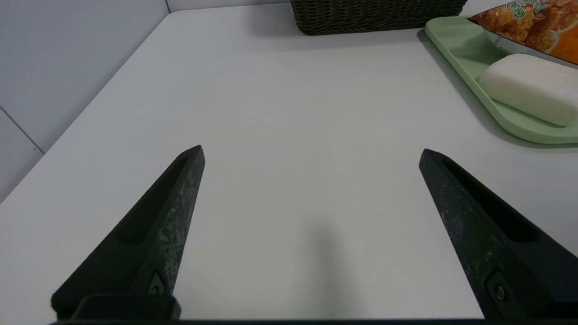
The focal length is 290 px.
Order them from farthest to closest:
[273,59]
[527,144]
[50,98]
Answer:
[273,59] > [50,98] > [527,144]

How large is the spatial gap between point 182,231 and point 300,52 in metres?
0.343

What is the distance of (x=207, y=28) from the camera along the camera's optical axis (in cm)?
48.3

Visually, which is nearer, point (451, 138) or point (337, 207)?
point (337, 207)

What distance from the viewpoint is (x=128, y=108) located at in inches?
12.71

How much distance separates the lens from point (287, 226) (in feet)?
0.654

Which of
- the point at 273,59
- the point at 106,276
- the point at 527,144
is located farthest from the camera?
the point at 273,59

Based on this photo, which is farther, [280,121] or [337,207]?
[280,121]

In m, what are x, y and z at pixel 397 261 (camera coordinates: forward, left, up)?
(0.176, -0.066, -0.059)

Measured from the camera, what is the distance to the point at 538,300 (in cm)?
6.4

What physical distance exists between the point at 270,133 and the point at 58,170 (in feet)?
0.635

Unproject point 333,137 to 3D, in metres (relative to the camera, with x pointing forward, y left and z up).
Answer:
(0.261, -0.041, 0.024)

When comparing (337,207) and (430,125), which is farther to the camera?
(430,125)

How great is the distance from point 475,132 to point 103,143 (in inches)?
13.59

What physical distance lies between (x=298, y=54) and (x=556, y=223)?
1.032ft

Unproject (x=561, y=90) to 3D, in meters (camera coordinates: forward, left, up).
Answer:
(0.240, -0.226, 0.062)

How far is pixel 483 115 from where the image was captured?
0.880 feet

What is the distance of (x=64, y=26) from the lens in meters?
0.312

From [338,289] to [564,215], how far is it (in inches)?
6.25

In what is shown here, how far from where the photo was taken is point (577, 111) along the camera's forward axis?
0.233 m

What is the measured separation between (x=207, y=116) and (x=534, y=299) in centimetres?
28.4

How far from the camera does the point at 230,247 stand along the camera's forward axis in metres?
0.191

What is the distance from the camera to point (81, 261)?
0.629 feet
